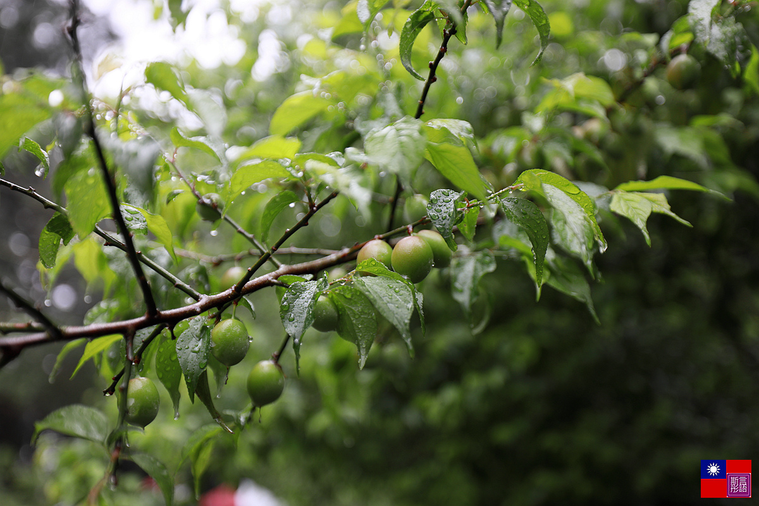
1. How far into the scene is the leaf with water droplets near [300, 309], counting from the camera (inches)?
11.9
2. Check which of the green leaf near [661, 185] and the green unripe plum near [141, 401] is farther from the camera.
green leaf
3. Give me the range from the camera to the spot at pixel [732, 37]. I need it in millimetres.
403
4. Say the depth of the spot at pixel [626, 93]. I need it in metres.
0.569
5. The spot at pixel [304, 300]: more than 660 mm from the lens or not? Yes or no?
No
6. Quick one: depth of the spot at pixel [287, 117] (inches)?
19.2
